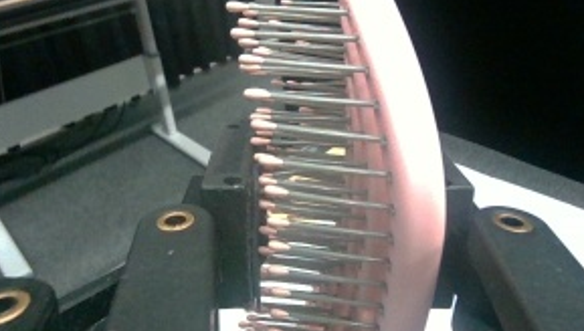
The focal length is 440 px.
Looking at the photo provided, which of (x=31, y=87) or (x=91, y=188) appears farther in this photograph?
(x=91, y=188)

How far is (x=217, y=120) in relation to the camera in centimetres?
210.8

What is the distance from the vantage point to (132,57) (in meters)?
1.90

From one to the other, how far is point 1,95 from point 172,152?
669 millimetres

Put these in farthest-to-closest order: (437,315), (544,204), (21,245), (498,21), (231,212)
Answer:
(21,245) → (498,21) → (544,204) → (437,315) → (231,212)

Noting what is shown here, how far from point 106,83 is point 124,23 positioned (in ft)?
1.00

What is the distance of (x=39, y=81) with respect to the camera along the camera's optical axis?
158.2 cm

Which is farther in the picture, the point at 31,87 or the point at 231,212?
the point at 31,87

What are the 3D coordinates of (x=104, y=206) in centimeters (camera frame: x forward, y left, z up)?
(160.6, 69.5, -15.2)

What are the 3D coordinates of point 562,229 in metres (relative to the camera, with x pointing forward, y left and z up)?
(0.486, -0.292, -0.068)

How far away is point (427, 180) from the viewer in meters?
0.07

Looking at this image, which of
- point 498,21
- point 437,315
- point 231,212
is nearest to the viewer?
point 231,212

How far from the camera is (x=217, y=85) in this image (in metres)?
2.42

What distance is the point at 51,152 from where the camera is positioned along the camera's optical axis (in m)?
1.94

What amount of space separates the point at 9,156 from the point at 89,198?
0.59 meters

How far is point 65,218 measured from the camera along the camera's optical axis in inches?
61.61

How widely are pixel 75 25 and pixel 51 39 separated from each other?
0.12m

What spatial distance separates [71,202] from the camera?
164.1cm

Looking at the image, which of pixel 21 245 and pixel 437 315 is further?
pixel 21 245

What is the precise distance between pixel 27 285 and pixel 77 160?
2.03 meters

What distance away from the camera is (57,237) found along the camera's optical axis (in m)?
1.49

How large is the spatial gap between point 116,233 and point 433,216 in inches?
61.48

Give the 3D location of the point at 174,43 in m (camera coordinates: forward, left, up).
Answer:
(2.302, 0.631, 0.658)
